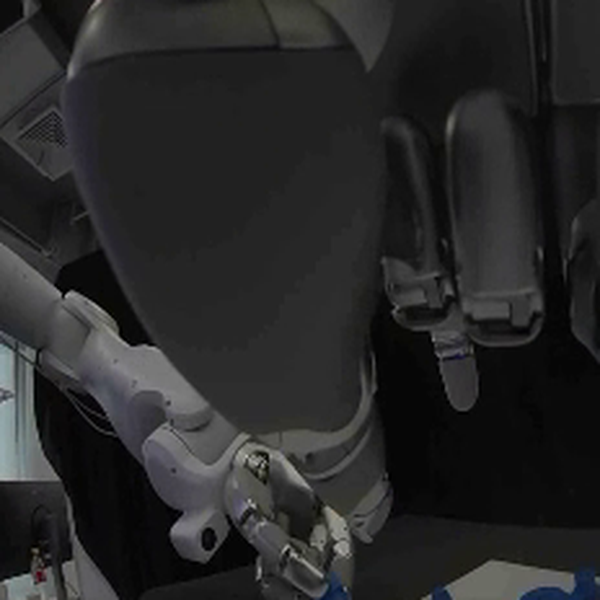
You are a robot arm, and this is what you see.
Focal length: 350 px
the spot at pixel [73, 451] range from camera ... 1280 mm
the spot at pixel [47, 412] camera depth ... 1350 mm
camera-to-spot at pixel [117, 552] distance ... 1144 mm
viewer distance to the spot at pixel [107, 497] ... 1205 mm
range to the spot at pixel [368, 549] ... 535 mm
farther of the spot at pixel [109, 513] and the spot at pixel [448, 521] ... The spot at pixel [109, 513]
